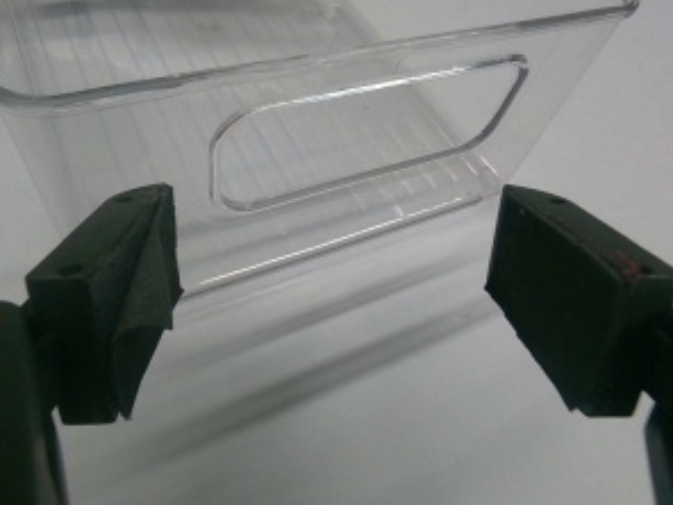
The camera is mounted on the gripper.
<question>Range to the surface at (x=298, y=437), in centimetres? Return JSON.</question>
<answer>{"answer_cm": 13.4}</answer>
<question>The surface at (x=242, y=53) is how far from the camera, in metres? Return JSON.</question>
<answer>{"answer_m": 0.216}</answer>
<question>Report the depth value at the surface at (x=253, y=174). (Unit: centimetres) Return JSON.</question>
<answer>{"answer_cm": 17.9}</answer>
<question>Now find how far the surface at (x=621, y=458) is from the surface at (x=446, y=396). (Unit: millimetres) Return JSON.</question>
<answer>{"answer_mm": 55}</answer>
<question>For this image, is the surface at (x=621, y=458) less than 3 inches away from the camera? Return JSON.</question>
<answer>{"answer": false}</answer>
